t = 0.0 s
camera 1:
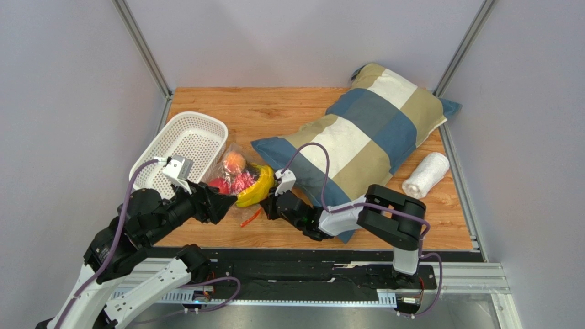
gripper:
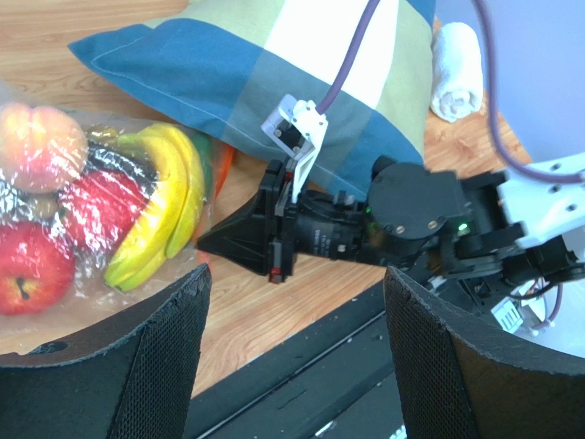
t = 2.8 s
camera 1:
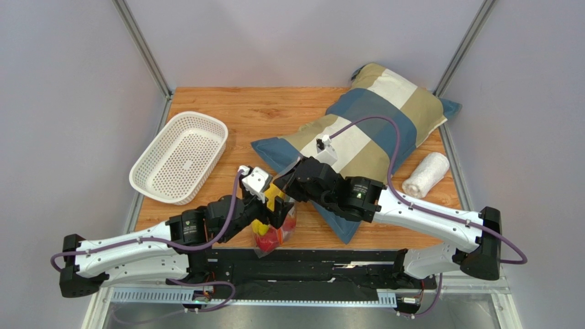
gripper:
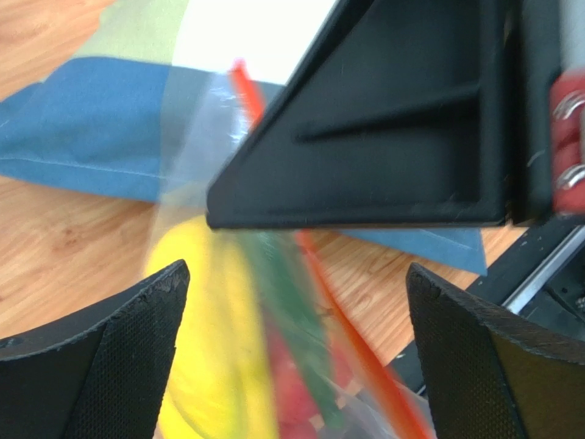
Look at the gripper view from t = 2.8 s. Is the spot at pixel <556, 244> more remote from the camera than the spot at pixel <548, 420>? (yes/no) yes
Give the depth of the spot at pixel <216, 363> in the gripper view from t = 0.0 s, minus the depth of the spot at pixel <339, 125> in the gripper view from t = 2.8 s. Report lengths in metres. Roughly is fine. 0.32m
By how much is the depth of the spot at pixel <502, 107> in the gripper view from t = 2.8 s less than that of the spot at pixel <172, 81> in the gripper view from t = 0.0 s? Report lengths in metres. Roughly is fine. 0.33m
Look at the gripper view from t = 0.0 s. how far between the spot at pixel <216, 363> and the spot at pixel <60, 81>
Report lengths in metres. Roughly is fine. 0.36m
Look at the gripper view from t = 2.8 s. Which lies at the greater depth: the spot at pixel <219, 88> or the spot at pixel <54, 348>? the spot at pixel <219, 88>
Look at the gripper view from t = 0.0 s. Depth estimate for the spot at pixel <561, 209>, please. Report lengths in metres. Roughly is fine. 0.29m
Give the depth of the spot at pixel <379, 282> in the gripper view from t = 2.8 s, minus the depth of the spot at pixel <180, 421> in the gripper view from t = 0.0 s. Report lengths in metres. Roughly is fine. 0.27m
